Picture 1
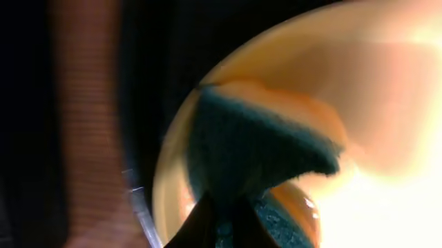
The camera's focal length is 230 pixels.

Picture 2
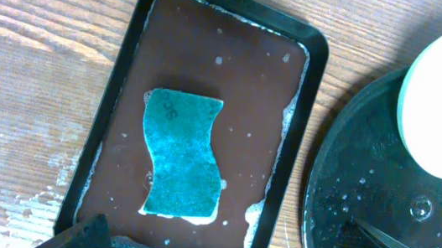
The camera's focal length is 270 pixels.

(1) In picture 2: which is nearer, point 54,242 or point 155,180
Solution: point 54,242
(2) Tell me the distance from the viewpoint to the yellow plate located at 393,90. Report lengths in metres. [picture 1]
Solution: Roughly 0.098 m from the viewpoint.
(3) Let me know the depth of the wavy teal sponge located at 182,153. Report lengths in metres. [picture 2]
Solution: I'd estimate 0.253 m.
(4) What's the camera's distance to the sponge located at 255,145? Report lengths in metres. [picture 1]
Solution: It's roughly 0.095 m from the lens.
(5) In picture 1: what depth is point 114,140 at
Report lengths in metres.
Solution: The camera is 0.125 m from point 114,140.
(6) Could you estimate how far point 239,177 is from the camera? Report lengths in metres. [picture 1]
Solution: I'd say 0.088 m.
